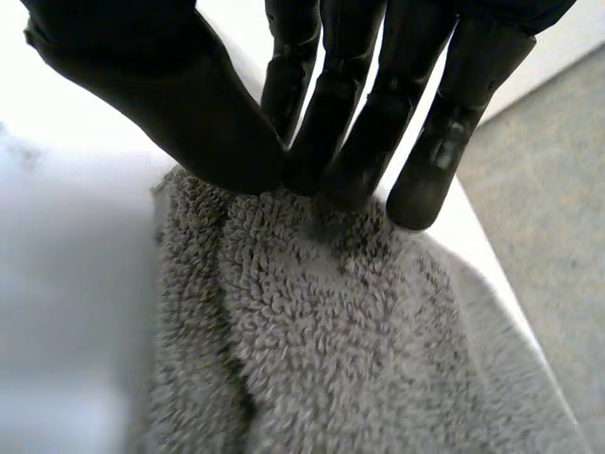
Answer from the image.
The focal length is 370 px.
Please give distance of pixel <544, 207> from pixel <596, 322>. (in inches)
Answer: 8.1 in
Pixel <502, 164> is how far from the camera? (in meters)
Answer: 0.743 m
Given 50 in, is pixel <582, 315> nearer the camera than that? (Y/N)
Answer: Y
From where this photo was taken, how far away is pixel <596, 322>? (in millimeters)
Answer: 532 mm
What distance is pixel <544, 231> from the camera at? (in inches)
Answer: 24.9 in
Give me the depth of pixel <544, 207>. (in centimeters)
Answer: 64.7 cm
